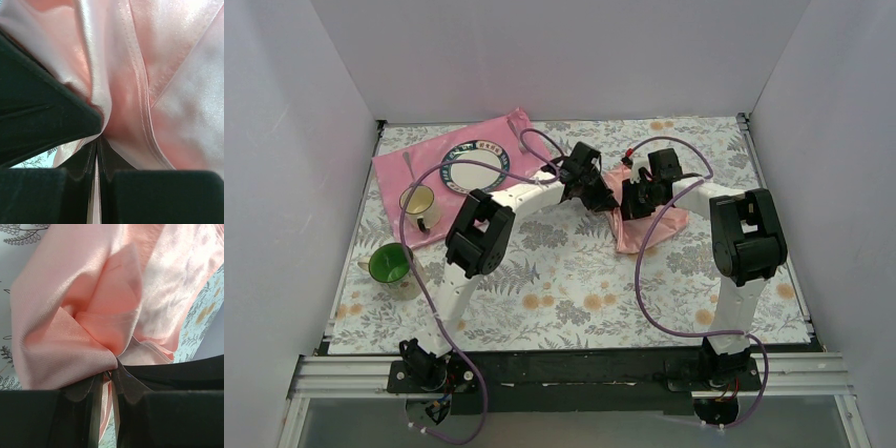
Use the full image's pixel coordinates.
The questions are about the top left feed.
Estimate the distance between the fingertips and the napkin at (173, 93). Report lengths in centimeters. Just the number.
6.7
